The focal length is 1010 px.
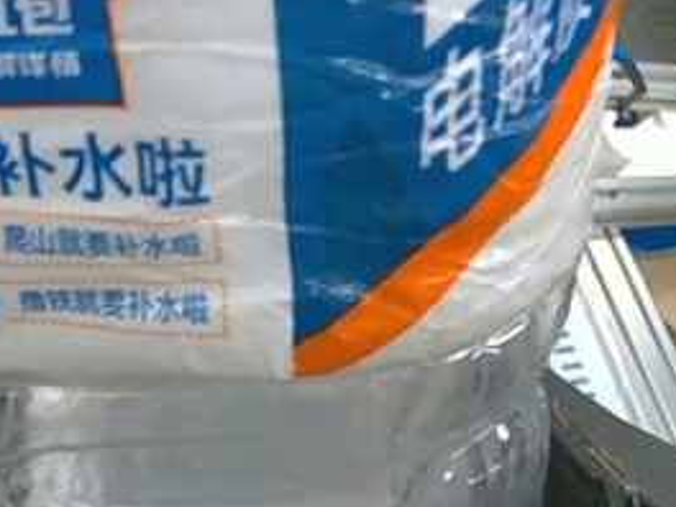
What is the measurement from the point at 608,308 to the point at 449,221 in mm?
704

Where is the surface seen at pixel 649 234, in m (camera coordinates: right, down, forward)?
(0.256, -0.016, 0.850)

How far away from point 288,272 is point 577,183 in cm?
2.3

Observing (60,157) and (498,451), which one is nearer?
(60,157)

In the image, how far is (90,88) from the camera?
0.199 feet

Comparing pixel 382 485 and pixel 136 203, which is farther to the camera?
pixel 382 485

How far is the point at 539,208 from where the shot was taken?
73 millimetres

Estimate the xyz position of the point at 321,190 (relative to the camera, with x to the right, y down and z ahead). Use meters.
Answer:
(-0.001, -0.004, 0.066)

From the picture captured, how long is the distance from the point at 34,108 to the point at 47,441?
3.2cm

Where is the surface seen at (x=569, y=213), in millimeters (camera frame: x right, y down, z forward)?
(17, -3, 77)

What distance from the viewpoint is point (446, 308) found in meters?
0.074

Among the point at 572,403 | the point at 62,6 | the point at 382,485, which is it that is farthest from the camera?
the point at 572,403

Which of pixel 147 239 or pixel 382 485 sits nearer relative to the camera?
pixel 147 239

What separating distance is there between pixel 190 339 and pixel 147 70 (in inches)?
0.83

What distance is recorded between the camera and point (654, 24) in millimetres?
2731

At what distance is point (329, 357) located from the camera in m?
0.074

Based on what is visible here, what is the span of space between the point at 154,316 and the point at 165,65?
19 millimetres

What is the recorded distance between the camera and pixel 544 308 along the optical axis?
0.272 ft

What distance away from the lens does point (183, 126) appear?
0.204 ft

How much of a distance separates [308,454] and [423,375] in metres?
0.012

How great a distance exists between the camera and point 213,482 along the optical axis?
8.4 centimetres

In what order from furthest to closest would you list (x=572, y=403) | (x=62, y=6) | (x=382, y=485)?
(x=572, y=403) → (x=382, y=485) → (x=62, y=6)

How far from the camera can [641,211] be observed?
0.799m
